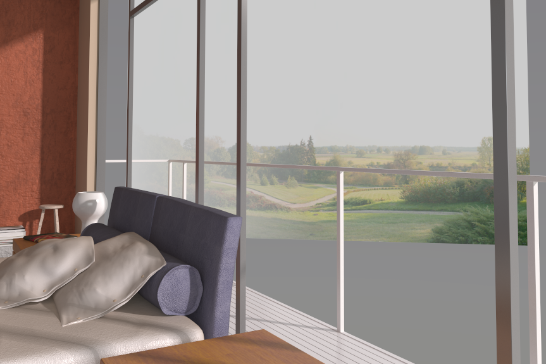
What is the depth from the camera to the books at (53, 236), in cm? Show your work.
Opposite edges: (26, 240), (78, 234)
Physical size across the line of sight ≈ 36.0 cm
Apparent size = sqrt((78 - 26)^2 + (240 - 234)^2) = 52 px
Focal length ≈ 560 px
Depth = focal length * physical size / apparent size = 560 * 36.0 / 52 = 387.7 cm
